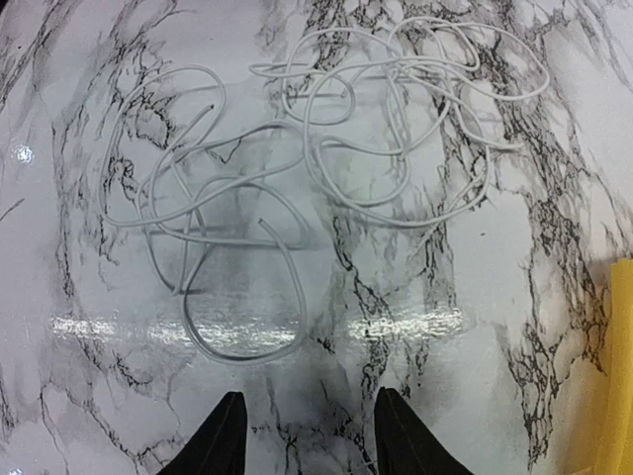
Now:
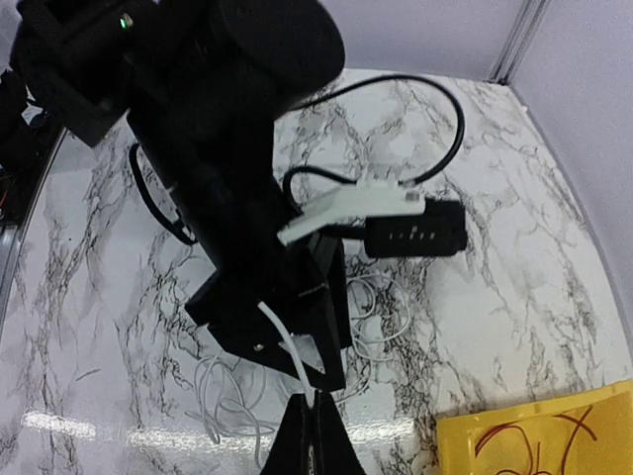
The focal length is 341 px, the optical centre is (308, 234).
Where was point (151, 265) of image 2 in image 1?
[114, 36]
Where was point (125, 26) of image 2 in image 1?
out of view
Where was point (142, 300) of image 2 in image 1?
[93, 82]
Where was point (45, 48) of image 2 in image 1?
moved
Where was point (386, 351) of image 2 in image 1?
[508, 138]
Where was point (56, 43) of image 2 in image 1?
moved
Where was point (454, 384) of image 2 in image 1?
[608, 214]
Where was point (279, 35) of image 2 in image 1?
moved
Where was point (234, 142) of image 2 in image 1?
out of view
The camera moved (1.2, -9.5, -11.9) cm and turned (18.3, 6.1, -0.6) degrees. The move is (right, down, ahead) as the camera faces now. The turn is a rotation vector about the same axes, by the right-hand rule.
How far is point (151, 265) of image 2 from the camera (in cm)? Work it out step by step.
In image 1: (114, 36)
Lens distortion: too large to triangulate
Depth ~ 29.4 cm
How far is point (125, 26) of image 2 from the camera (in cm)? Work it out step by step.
In image 1: out of view, so can't triangulate
Depth ~ 11.7 cm
